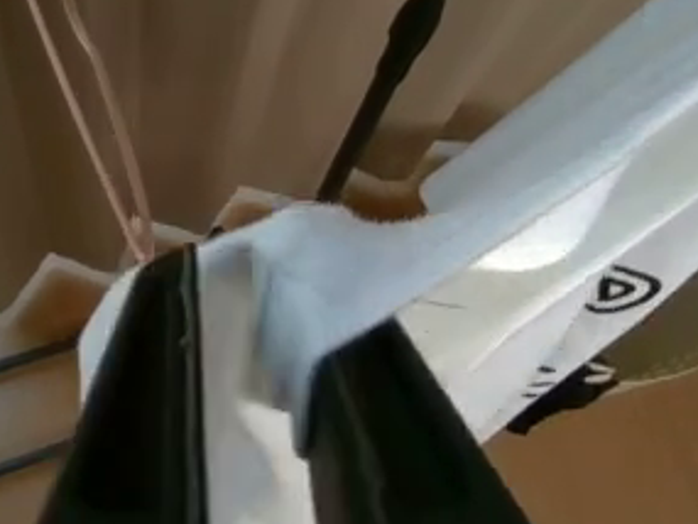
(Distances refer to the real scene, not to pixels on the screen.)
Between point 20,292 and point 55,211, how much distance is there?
0.184m

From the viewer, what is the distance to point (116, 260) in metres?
1.250

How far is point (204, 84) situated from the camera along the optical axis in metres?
0.987

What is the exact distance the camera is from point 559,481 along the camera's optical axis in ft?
4.423

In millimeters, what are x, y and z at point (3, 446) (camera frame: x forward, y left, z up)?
(1158, 536, -289)

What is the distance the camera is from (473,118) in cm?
138.3

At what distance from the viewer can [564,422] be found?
1400 millimetres

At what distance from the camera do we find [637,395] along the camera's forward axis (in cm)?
145.2

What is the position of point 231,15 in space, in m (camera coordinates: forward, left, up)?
(0.878, 0.131, 0.269)

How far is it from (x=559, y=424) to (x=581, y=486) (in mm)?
103

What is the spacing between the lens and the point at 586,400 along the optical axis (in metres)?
1.115

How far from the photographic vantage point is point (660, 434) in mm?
1428

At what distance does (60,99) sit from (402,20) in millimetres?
474

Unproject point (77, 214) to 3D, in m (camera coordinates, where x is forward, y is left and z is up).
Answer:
(1.144, 0.404, 0.073)

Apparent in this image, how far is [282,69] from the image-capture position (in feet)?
3.533
